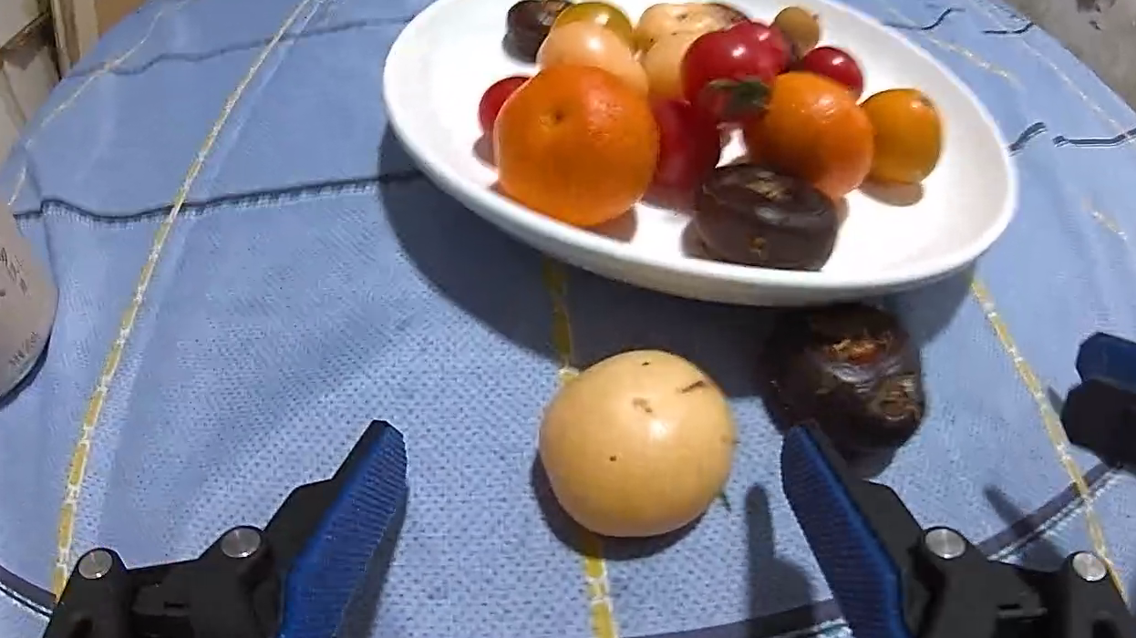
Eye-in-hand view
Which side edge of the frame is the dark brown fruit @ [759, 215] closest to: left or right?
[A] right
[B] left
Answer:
[A] right
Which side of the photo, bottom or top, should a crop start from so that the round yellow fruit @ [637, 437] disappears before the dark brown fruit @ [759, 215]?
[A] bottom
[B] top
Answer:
[A] bottom
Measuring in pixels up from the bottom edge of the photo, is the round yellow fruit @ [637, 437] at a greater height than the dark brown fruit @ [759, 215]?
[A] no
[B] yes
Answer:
[A] no
